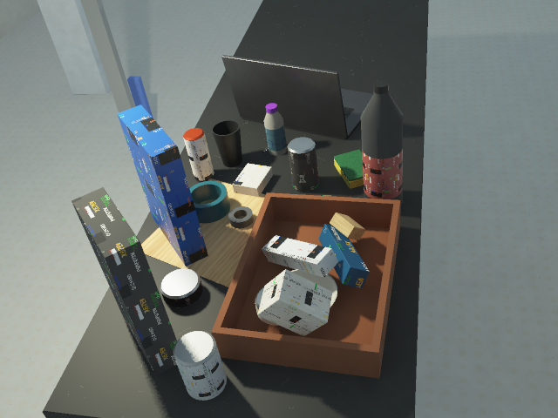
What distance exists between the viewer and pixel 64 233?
2953mm

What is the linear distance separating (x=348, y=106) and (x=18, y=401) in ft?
5.281

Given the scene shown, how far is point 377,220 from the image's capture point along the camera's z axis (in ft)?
4.403

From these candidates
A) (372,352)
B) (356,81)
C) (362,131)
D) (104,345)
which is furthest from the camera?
(356,81)

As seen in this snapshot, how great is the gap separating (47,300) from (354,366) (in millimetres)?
1932

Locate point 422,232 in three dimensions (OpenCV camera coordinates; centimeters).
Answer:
(62.6, 10.1, 265.3)

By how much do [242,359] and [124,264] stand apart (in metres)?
0.312

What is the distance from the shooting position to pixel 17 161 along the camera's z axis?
351.2 centimetres

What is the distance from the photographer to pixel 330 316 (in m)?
1.180

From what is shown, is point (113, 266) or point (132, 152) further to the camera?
point (132, 152)

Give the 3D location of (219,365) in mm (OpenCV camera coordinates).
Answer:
(-103, 270, 1050)

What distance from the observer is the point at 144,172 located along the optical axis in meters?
1.304

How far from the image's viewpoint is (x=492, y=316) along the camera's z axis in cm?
226.5

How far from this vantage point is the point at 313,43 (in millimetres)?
2111

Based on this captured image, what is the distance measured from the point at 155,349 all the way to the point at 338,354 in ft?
1.074

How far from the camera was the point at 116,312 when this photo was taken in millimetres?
1264

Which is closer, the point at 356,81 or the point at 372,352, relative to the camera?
the point at 372,352
